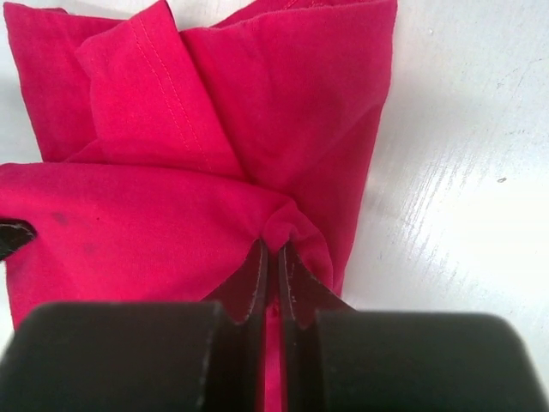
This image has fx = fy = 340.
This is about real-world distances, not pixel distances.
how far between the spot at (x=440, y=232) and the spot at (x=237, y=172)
10.2 cm
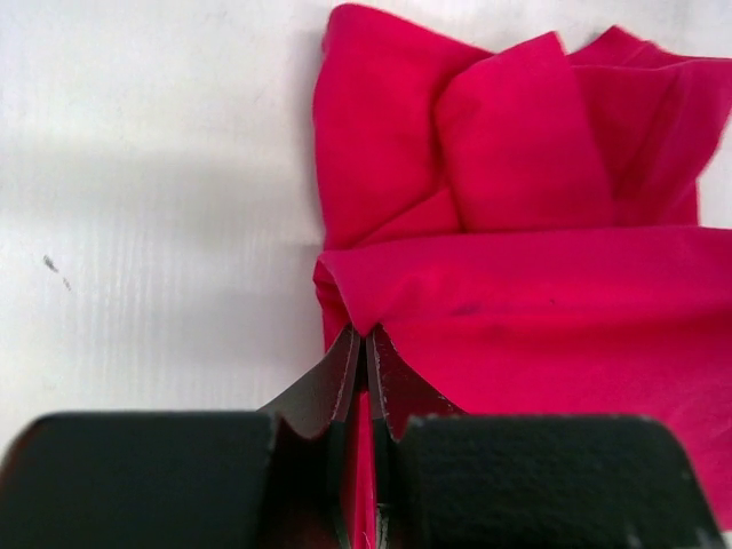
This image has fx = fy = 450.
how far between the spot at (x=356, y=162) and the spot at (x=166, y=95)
8.7 cm
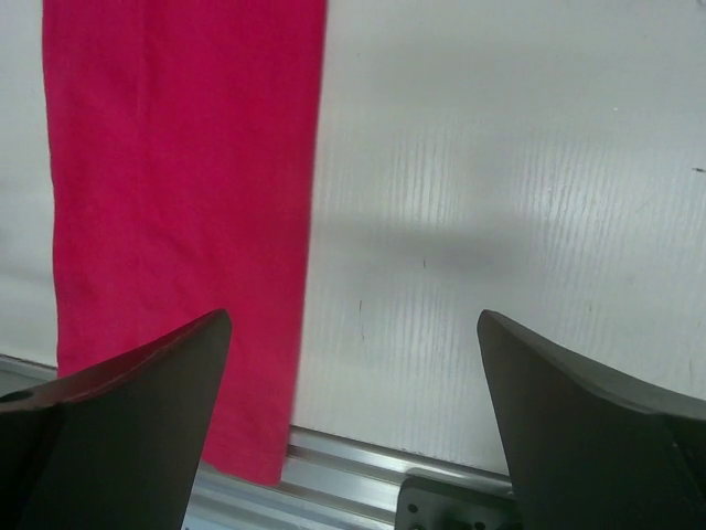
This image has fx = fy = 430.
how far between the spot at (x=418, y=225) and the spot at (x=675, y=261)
12.8 cm
